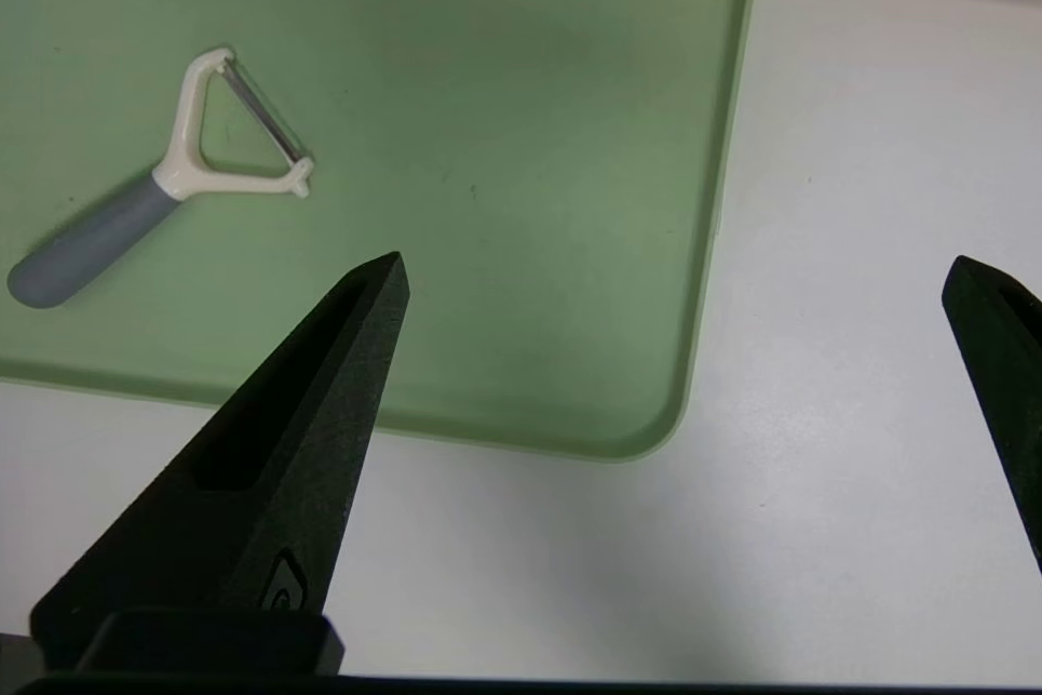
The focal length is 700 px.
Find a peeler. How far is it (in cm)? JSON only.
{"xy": [76, 255], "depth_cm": 30.3}
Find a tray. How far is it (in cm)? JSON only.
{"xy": [489, 58], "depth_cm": 30.7}
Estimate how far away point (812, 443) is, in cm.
33.9
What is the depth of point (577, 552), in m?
0.348
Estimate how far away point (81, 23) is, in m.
0.303
